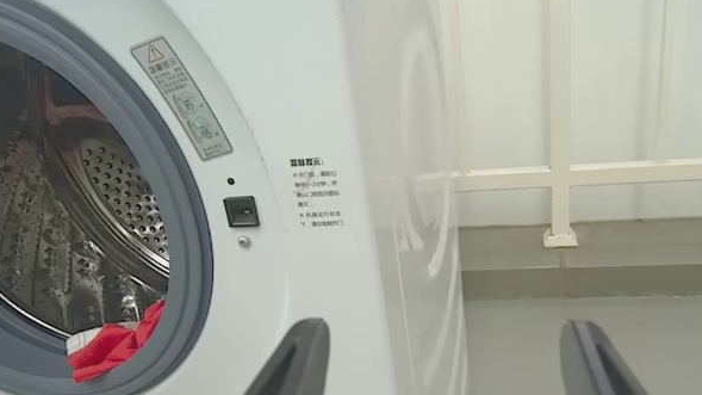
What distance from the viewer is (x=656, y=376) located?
791mm

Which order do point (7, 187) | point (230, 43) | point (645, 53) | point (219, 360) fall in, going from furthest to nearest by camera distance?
point (645, 53), point (7, 187), point (219, 360), point (230, 43)

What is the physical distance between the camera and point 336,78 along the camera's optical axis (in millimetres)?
329

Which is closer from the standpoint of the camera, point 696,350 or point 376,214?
point 376,214

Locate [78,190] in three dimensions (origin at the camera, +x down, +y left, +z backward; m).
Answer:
(-0.005, 0.342, -0.802)

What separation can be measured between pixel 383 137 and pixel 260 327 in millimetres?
157

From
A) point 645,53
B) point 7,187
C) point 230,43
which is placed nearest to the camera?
point 230,43

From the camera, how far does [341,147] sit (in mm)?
341

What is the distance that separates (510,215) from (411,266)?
83.3 centimetres

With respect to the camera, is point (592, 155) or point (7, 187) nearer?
point (7, 187)

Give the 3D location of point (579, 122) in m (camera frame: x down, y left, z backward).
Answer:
(-0.147, -0.445, -1.128)

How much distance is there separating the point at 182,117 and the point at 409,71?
18.0 cm

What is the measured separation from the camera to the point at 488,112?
115.4cm

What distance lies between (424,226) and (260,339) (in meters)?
0.169

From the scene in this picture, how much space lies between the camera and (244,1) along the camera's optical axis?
1.085ft

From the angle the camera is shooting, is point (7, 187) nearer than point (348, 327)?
No

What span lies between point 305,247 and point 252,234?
0.148 ft

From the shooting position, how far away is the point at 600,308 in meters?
1.007

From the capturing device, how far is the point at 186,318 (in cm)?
42.8

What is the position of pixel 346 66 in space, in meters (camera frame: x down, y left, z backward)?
(-0.068, 0.001, -0.327)

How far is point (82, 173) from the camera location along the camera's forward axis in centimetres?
80.8

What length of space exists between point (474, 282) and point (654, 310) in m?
0.332

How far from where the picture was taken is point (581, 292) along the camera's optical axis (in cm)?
105.8
